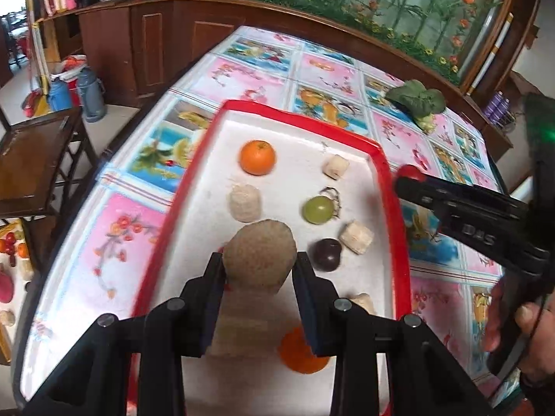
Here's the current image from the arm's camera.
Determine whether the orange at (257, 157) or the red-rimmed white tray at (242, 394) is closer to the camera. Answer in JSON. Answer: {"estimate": "red-rimmed white tray"}
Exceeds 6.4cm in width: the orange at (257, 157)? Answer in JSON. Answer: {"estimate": false}
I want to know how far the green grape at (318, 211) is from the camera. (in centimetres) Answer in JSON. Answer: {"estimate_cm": 19.7}
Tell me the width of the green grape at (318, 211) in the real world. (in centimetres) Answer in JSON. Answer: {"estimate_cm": 2.8}
